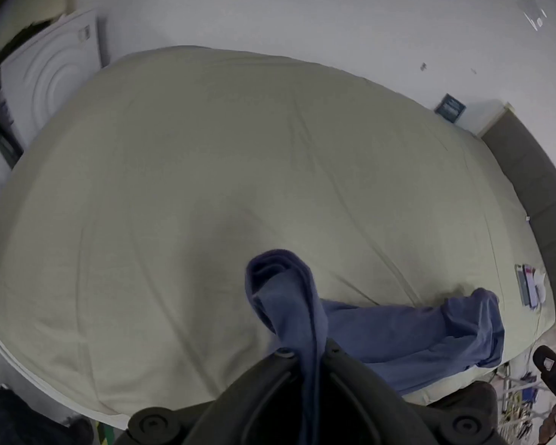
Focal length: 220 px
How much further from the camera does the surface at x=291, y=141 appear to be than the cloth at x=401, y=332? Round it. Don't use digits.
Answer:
eight inches
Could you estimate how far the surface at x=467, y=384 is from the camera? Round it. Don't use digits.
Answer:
nine inches
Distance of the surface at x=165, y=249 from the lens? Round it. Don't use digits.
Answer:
eleven inches
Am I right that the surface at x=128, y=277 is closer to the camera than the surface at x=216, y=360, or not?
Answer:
no
